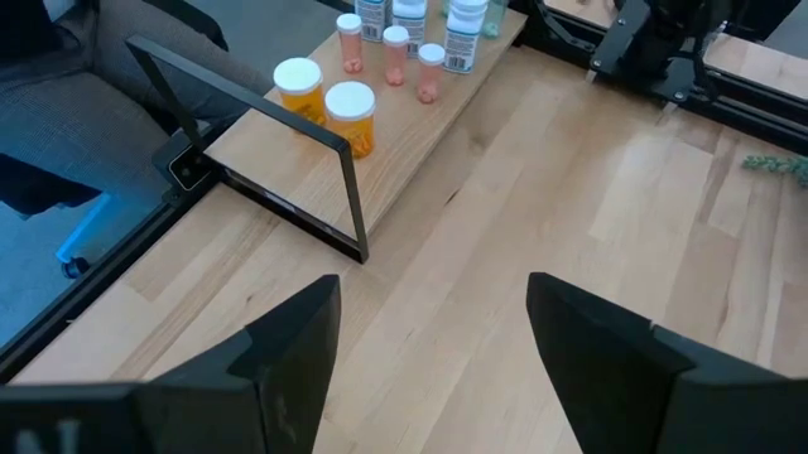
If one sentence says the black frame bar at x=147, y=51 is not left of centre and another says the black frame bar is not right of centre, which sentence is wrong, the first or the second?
the first
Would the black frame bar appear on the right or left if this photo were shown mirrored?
right
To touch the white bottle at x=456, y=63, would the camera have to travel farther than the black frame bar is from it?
yes
